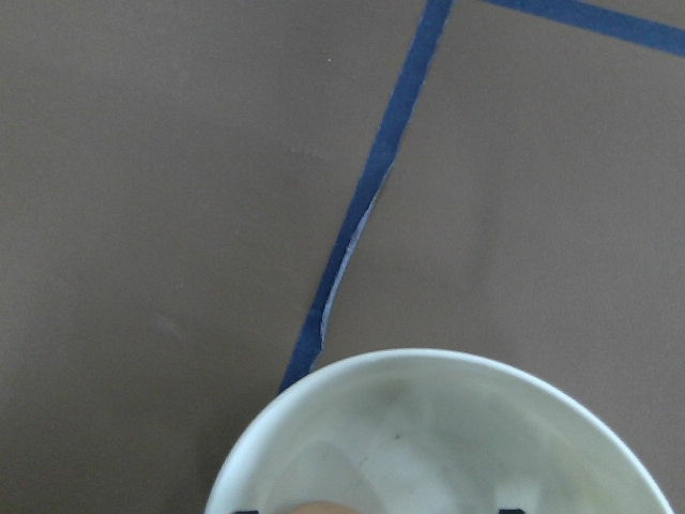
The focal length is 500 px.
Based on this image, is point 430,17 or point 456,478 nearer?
point 456,478

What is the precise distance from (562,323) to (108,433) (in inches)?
6.75

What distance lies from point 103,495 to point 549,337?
0.568 ft

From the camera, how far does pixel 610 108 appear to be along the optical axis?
0.595 feet

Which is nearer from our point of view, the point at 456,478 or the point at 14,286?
the point at 456,478

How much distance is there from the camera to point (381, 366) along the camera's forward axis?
0.165 meters

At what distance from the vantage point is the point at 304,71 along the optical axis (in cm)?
19.5

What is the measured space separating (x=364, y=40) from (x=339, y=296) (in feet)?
0.328

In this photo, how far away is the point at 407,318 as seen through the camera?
0.181 meters

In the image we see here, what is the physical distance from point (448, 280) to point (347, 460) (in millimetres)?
72

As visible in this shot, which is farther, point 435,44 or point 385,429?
point 435,44

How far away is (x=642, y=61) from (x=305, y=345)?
162mm

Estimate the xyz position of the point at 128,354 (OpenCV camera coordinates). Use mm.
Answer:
(-82, 36, 190)

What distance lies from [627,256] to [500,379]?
0.064 m

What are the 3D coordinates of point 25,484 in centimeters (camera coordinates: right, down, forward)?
(-12.1, 8.6, 18.9)

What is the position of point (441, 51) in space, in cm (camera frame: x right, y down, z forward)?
(3.8, -8.0, 19.0)

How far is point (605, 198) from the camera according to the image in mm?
178

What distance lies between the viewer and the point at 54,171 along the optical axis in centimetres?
20.2

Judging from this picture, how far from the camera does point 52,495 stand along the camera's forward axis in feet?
0.614

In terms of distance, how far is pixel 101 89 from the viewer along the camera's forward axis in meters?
0.204

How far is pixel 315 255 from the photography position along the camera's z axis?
0.187 m
